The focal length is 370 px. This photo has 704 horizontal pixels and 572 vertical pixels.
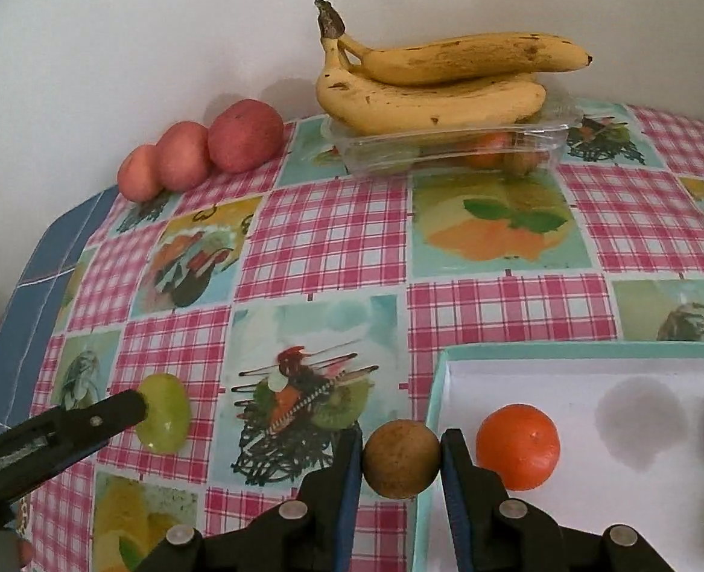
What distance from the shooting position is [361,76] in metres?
0.251

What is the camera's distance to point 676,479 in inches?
4.43

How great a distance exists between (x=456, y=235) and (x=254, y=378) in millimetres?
156

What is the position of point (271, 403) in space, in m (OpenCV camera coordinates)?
(-0.048, 0.067, 0.206)

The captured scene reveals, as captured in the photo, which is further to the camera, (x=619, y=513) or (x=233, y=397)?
(x=233, y=397)

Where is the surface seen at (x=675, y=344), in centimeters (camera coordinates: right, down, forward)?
(16.0, 2.2, 13.1)

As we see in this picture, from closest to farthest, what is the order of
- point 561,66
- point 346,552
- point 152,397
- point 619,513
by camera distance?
point 346,552
point 619,513
point 152,397
point 561,66

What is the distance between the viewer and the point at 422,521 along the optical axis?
0.429 ft

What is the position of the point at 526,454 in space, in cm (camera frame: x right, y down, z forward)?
(7.0, 6.6, 12.6)

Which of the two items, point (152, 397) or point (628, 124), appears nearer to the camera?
point (152, 397)

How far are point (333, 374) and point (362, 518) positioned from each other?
0.081 meters

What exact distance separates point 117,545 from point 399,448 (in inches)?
9.47

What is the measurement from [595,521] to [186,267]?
1.096ft

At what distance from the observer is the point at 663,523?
10.3 centimetres

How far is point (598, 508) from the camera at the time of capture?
0.122 meters

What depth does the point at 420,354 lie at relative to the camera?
197 mm

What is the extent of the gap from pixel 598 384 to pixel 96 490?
1.154 ft

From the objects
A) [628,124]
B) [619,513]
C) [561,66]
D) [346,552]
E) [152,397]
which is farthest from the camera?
[628,124]

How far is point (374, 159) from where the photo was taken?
0.253 m

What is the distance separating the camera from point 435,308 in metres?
0.208

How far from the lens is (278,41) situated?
33.1 centimetres

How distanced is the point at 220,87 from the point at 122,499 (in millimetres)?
421
